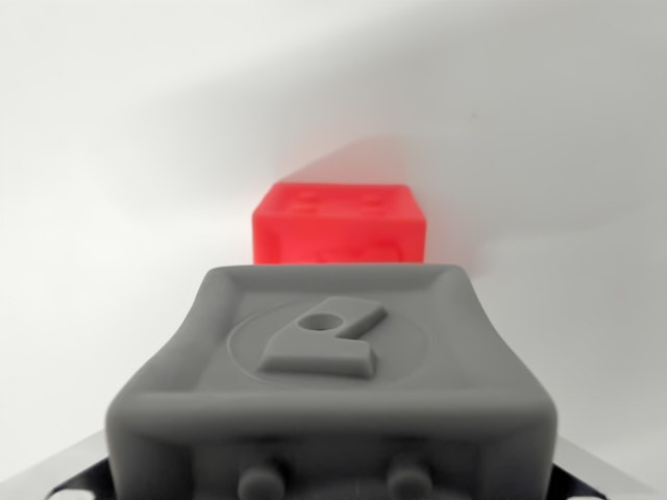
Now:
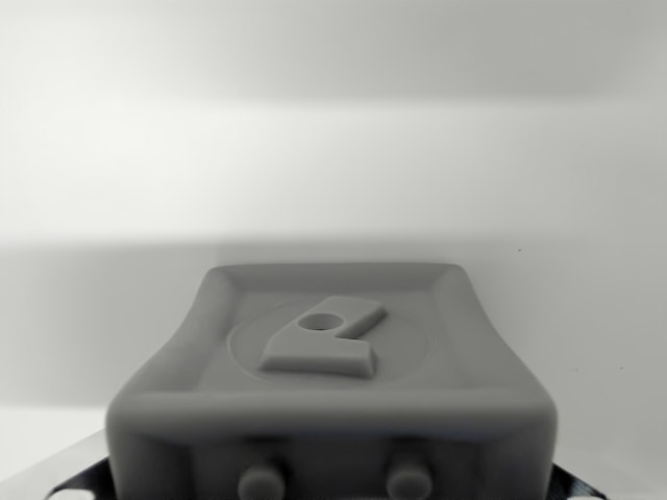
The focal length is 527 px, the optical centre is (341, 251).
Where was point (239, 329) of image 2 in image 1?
moved
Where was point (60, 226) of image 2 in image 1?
out of view
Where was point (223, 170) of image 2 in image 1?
out of view
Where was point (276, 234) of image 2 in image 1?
out of view
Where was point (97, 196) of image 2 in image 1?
out of view
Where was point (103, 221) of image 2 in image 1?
out of view
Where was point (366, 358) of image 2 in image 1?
moved
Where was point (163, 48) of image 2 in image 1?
out of view
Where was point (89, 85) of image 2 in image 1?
out of view
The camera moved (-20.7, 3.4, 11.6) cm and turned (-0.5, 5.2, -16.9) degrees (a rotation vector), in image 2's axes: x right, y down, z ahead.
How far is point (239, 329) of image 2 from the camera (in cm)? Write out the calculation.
In image 1: it moved, so can't triangulate
Depth ~ 8.9 cm
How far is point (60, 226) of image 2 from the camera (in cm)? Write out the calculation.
In image 1: out of view, so can't triangulate
Depth ~ 11.2 cm
